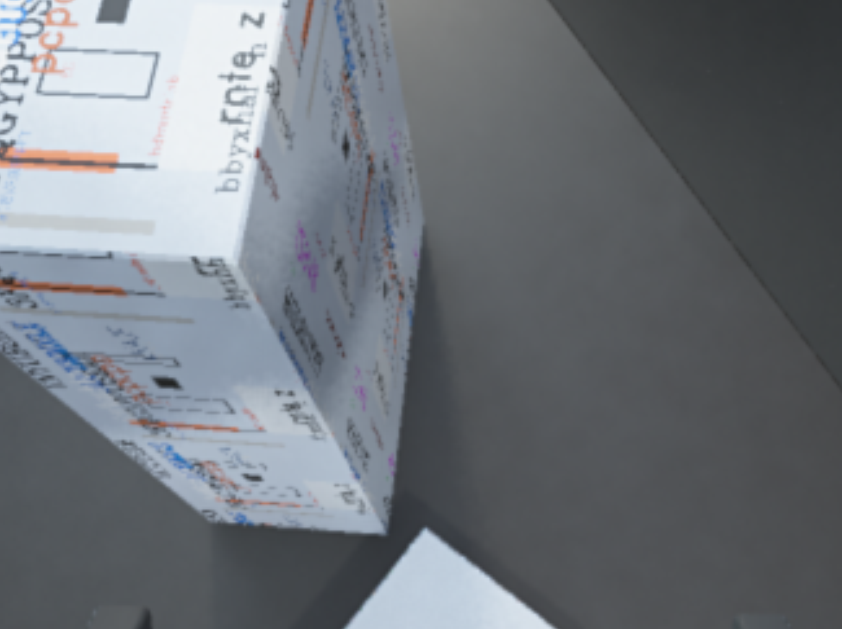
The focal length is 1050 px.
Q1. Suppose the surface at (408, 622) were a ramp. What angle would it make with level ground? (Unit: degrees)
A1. 0

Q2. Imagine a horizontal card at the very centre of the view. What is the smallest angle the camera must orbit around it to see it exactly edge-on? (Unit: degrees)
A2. 66

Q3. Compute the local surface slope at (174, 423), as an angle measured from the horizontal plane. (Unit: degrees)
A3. 90

